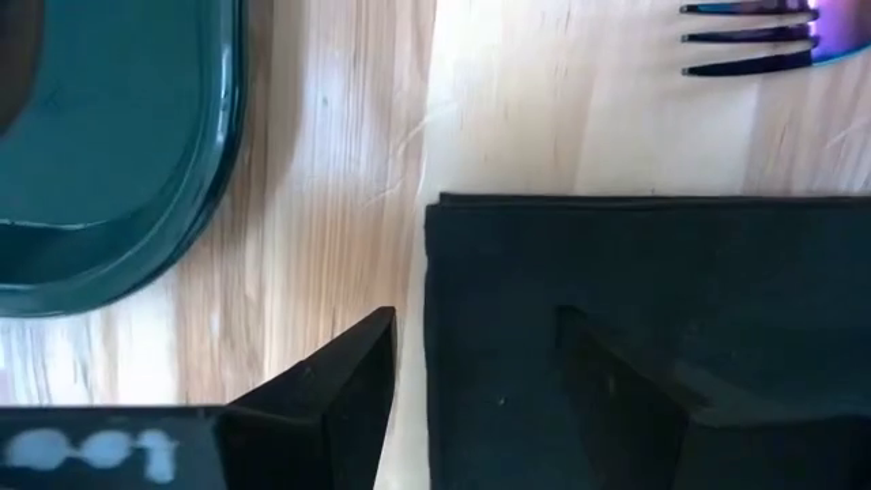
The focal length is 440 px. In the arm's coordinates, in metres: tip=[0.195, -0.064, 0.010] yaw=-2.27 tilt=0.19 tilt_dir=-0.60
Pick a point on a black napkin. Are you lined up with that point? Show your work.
Black napkin: at (715, 286)
Spot straight below the gripper: (475, 304)
Offset right in the picture ≈ 0.067 m
Offset up in the picture ≈ 0.006 m
Picture right, in the arm's axes = (cos(yaw), sin(yaw)) = (cos(-2.27), sin(-2.27)) = (-0.644, -0.765)
Picture up, in the arm's axes = (-sin(yaw), cos(yaw)) = (0.765, -0.644)
Move = offset right · picture right + offset up · picture up = 0.067 · (-0.644, -0.765) + 0.006 · (0.765, -0.644) = (-0.039, -0.055) m
Target = tip + move = (0.195, -0.064) + (-0.039, -0.055) = (0.156, -0.119) m
Length of the move = √((-0.039)² + (-0.055)²) = 0.067 m
Lined up (within 0.02 m)? 0.067 ≥ 0.02, so no
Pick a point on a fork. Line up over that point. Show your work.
Fork: at (836, 29)
Spot straight below the gripper: (475, 304)
Offset right in the picture ≈ 0.091 m
Offset up in the picture ≈ 0.072 m
Picture right, in the arm's axes = (cos(yaw), sin(yaw)) = (cos(-2.27), sin(-2.27)) = (-0.644, -0.765)
Picture up, in the arm's axes = (-sin(yaw), cos(yaw)) = (0.765, -0.644)
Move = offset right · picture right + offset up · picture up = 0.091 · (-0.644, -0.765) + 0.072 · (0.765, -0.644) = (-0.004, -0.116) m
Target = tip + move = (0.195, -0.064) + (-0.004, -0.116) = (0.191, -0.180) m
Length of the move = √((-0.004)² + (-0.116)²) = 0.116 m
Lined up before the move (within 0.02 m)? 0.116 ≥ 0.02, so no
